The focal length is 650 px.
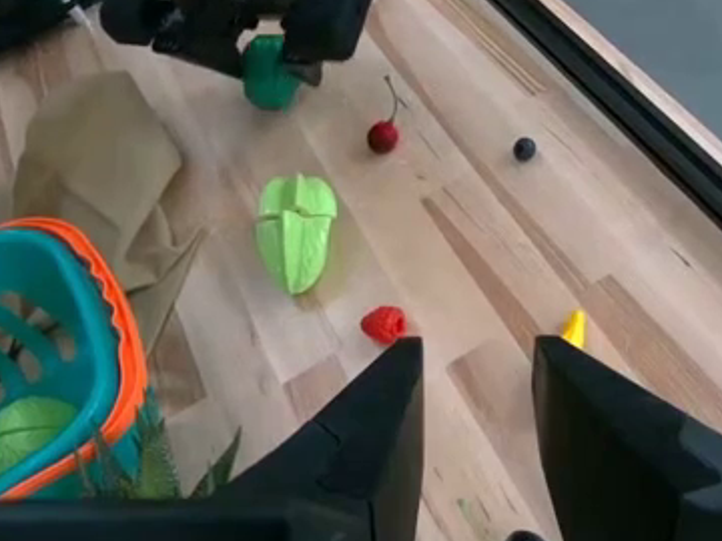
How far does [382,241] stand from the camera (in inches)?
16.96

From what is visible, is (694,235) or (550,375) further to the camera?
(694,235)

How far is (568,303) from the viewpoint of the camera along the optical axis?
14.73 inches

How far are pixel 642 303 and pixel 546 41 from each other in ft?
0.72

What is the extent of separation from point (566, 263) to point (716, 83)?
4.456 feet

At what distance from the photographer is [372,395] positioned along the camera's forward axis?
82 millimetres

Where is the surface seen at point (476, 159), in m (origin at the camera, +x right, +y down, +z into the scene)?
(0.080, -0.077, 0.441)

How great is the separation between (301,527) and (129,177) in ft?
1.55

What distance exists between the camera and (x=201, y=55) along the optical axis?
428 millimetres

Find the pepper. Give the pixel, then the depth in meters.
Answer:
(267, 75), 0.486 meters

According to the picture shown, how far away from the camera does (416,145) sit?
1.515 feet

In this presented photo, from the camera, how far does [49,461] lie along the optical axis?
0.997ft

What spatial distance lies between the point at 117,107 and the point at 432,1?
0.857 feet

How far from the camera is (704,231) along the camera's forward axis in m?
0.37

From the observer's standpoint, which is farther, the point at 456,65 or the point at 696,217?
the point at 456,65

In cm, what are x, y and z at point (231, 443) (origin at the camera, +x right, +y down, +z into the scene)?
(-7.5, 10.2, 39.3)

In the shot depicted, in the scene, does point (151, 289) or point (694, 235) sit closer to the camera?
point (694, 235)

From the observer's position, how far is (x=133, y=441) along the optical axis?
1.103 ft
